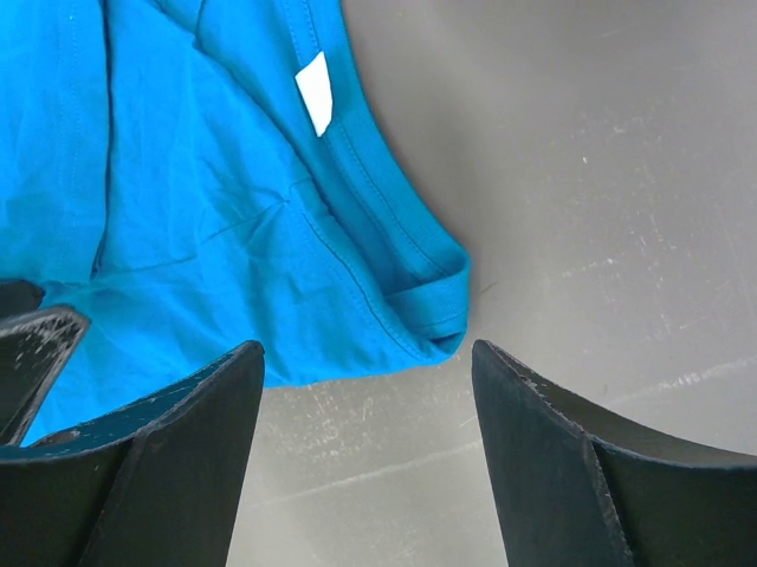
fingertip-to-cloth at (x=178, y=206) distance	0.12 metres
